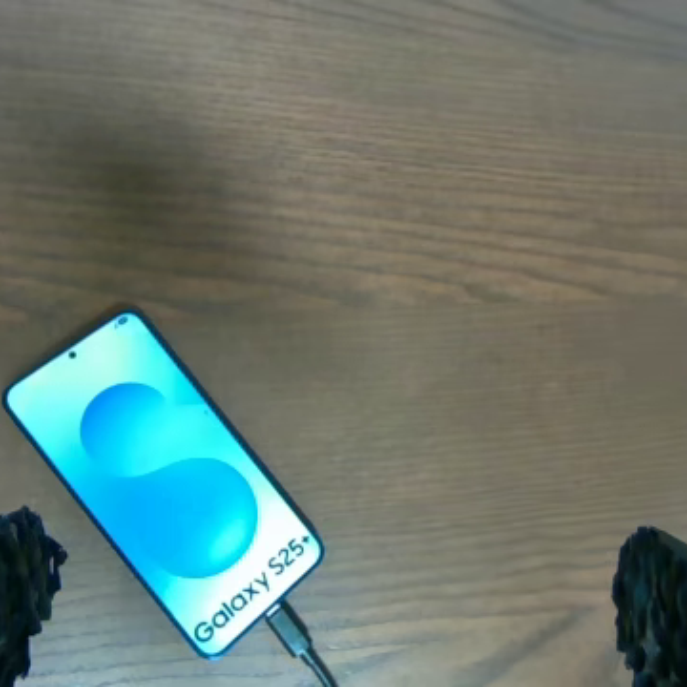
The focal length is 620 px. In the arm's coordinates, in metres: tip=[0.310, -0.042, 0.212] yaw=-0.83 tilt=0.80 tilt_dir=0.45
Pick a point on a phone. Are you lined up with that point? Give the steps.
Phone: pixel (166, 478)
Spot straight below the gripper: (203, 544)
Gap right in the image ≈ -0.019 m
Gap up in the image ≈ 0.030 m
Image right, in the arm's axes = (cos(yaw), sin(yaw)) = (cos(-0.83), sin(-0.83)) = (0.675, -0.738)
Image up, in the arm's axes = (-sin(yaw), cos(yaw)) = (0.738, 0.675)
Move = gap right × image right + gap up × image up = -0.019 × (0.675, -0.738) + 0.030 × (0.738, 0.675) = (0.009, 0.034) m
New position = tip + move = (0.310, -0.042) + (0.009, 0.034) = (0.319, -0.008) m
Length of the move = √(0.009² + 0.034²) = 0.035 m
Lined up (within 0.02 m)? 0.035 ≥ 0.02, so no
